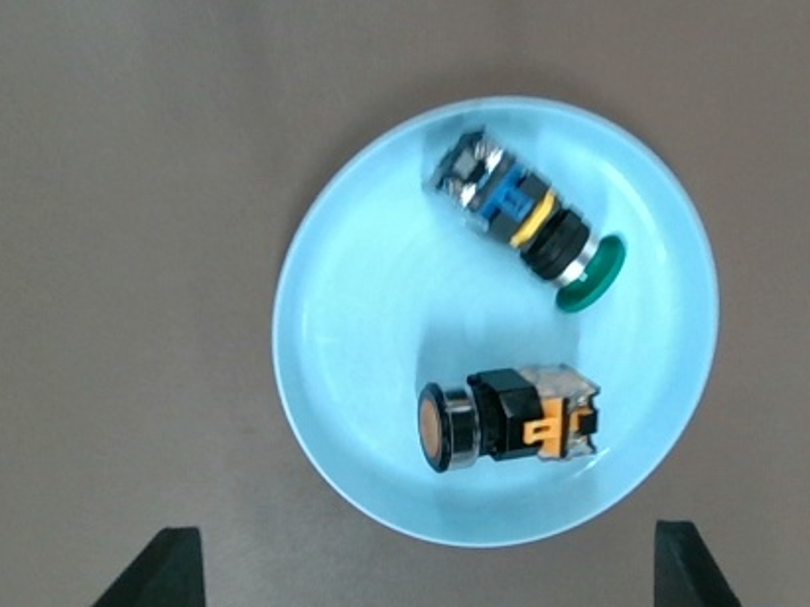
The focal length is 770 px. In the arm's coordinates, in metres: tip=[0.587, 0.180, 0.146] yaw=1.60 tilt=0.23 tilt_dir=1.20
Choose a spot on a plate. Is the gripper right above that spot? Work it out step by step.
Plate: pixel (361, 339)
Where the gripper would land: (376, 340)
Offset right in the image ≈ -0.006 m
Offset up in the image ≈ 0.001 m
Image right, in the arm's axes = (cos(yaw), sin(yaw)) = (cos(1.60), sin(1.60)) = (-0.029, 1.000)
Image up, in the arm's axes = (-sin(yaw), cos(yaw)) = (-1.000, -0.029)
Move = offset right × image right + offset up × image up = -0.006 × (-0.029, 1.000) + 0.001 × (-1.000, -0.029) = (-0.001, -0.006) m
Target = tip + move = (0.587, 0.180) + (-0.001, -0.006) = (0.586, 0.174) m
Length of the move = √((-0.001)² + (-0.006)²) = 0.006 m
Lined up (within 0.02 m)? 0.006 < 0.02, so yes
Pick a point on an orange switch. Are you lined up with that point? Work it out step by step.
Orange switch: pixel (511, 424)
Where the gripper would land: (376, 340)
Offset right in the image ≈ 0.047 m
Offset up in the image ≈ -0.026 m
Image right, in the arm's axes = (cos(yaw), sin(yaw)) = (cos(1.60), sin(1.60)) = (-0.029, 1.000)
Image up, in the arm's axes = (-sin(yaw), cos(yaw)) = (-1.000, -0.029)
Move = offset right × image right + offset up × image up = 0.047 × (-0.029, 1.000) + (-0.026) × (-1.000, -0.029) = (0.025, 0.048) m
Target = tip + move = (0.587, 0.180) + (0.025, 0.048) = (0.612, 0.228) m
Length of the move = √(0.025² + 0.048²) = 0.054 m
Lined up (within 0.02 m)? 0.054 ≥ 0.02, so no
